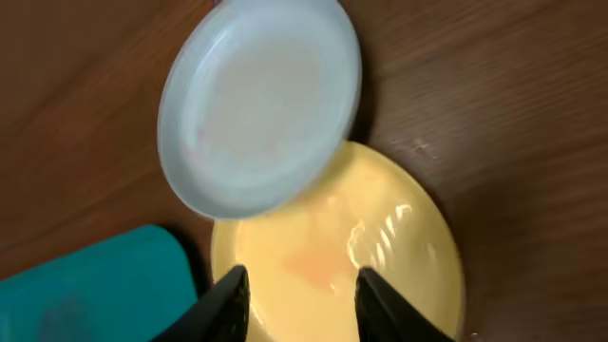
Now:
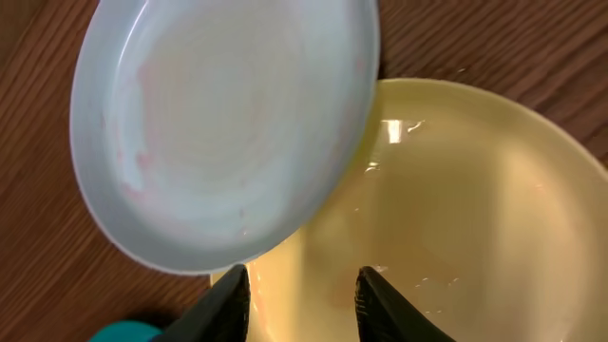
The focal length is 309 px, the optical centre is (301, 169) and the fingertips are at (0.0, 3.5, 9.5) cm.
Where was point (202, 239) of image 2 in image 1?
[219, 196]
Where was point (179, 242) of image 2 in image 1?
[204, 193]
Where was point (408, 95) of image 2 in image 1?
[367, 157]
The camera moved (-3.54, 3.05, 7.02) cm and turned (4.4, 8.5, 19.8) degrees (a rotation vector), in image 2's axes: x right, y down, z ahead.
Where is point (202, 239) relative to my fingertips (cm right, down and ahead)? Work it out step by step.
Match in image 1: (219, 196)
Lens distortion: small
Corrected for the turn = (219, 196) rotated by (-4.4, -8.5, -19.8) degrees = (186, 258)
Disparity in y = 258 − 239 = 19 px
Pixels from centre = 258 − 169 = 89 px
Depth = (focal length × move down − pixels from centre × move ahead) / disparity = (309 × 3.05 − 89 × 7.02) / 19 = (942.45 − 624.78) / 19 = 317.67 / 19 = 16.7 cm
Right of the camera = (x − centre x) × depth / focal length = (202 − 301) × 16.7 / 309 = -5.4 cm
Down from the camera = (y − centre y) × depth / focal length = (239 − 169) × 16.7 / 309 = 3.8 cm
Offset = (right, down, depth) − fingertips = (-5.4, 3.8, 16.7) − (0.0, 3.5, 9.5) = (-5.4, 0.3, 7.2) cm
Would the fingertips close on that exact spot? no
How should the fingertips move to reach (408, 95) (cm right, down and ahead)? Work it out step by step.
Match in image 1: (367, 157)
Lens distortion: small
Corrected for the turn = (367, 157) rotated by (-4.4, -8.5, -19.8) degrees = (317, 167)
Disparity in x = 317 − 408 = -91 px
Pixels from centre = 317 − 301 = 16 px
Depth = (focal length × move right − pixels from centre × move ahead) / disparity = (309 × (-3.54) − 16 × 7.02) / (-91) = (-1093.86 − 112.32) / (-91) = -1206.18 / (-91) = 13.3 cm
Right of the camera = (x − centre x) × depth / focal length = (408 − 301) × 13.3 / 309 = 4.6 cm
Down from the camera = (y − centre y) × depth / focal length = (95 − 169) × 13.3 / 309 = -3.2 cm
Offset = (right, down, depth) − fingertips = (4.6, -3.2, 13.3) − (0.0, 3.5, 9.5) = (4.6, -6.7, 3.8) cm
Would the fingertips close on that exact spot? no
